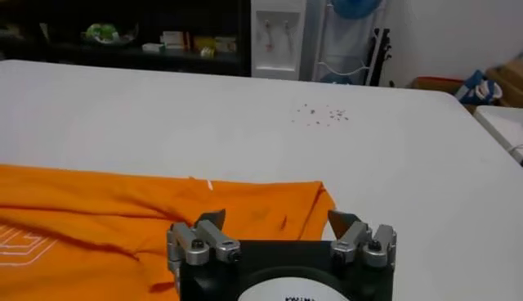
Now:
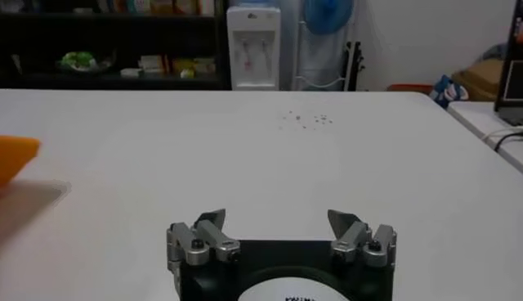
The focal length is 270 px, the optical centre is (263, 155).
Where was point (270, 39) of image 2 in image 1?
[294, 21]
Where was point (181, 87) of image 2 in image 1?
[200, 65]
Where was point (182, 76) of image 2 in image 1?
[202, 54]
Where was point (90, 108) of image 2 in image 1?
[108, 87]
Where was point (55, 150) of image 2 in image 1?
[73, 129]
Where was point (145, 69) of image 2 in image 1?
[167, 45]
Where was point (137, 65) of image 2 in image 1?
[159, 41]
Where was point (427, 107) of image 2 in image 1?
[453, 110]
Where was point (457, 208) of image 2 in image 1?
[469, 224]
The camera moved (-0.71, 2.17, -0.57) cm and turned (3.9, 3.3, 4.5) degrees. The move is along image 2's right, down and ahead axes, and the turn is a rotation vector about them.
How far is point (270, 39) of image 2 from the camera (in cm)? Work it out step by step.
Same point in image 1: (294, 21)
Lens distortion: small
Without the rotation = (294, 21) rotated by (-3.9, -3.3, -4.5) degrees = (268, 42)
Disparity in y = 42 - 39 = 3 px, too small to triangulate
Depth by eye ≈ 153.1 cm
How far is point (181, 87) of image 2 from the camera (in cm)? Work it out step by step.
Same point in image 1: (200, 65)
Lens distortion: small
Without the rotation = (200, 65) rotated by (-3.9, -3.3, -4.5) degrees = (179, 89)
Disparity in x = 179 - 181 = -2 px, too small to triangulate
Depth by eye ≈ 185.8 cm
